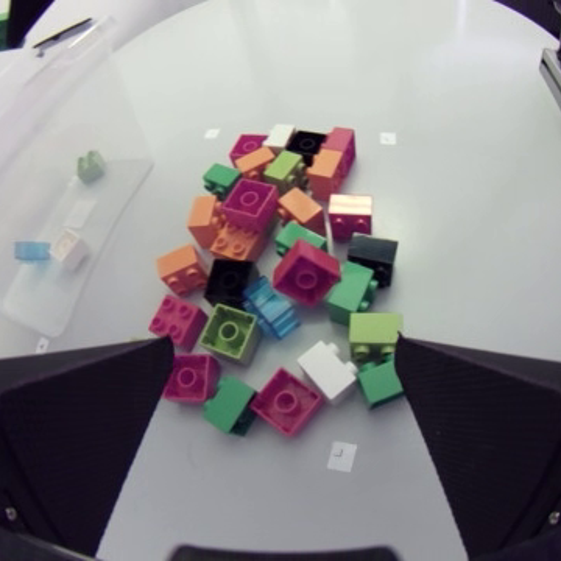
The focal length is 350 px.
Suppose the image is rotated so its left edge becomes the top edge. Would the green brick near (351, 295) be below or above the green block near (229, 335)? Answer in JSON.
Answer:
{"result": "below"}
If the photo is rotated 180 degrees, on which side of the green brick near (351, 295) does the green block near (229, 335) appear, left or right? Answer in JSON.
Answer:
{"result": "right"}
